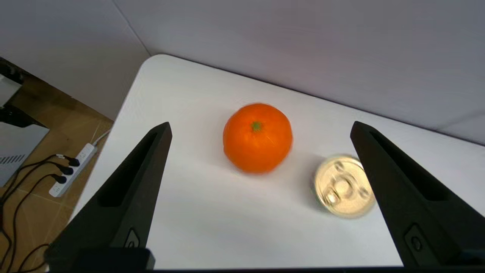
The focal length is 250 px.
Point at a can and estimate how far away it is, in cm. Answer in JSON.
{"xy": [344, 187], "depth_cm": 26.3}
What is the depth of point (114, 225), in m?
0.07
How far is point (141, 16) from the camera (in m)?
0.28
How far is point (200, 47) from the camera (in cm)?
30.2
